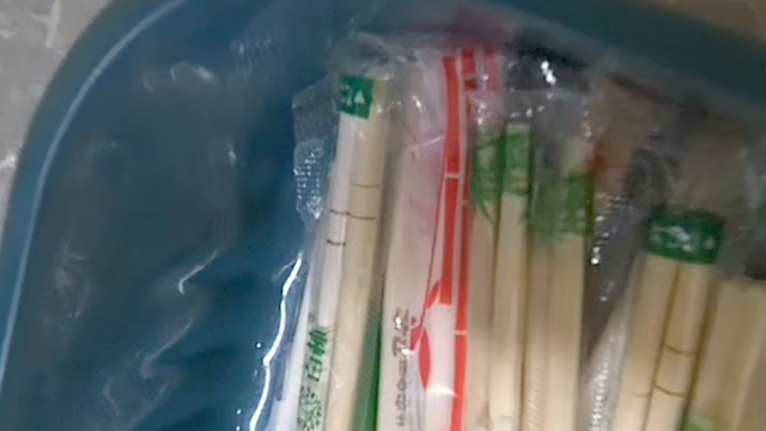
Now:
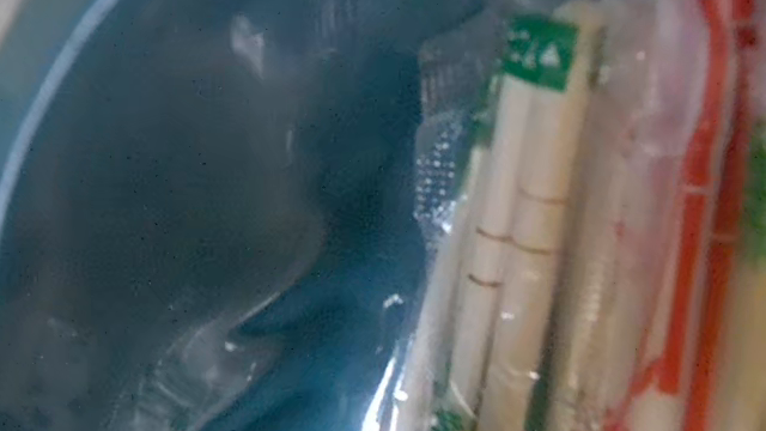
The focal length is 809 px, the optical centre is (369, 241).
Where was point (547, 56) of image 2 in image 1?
[358, 98]
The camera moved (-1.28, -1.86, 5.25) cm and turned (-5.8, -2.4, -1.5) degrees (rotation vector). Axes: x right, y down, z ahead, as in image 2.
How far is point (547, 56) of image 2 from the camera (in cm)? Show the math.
In image 1: (358, 98)
Lens distortion: small, but non-square pixels can throw off triangulation
Depth ≈ 8.6 cm
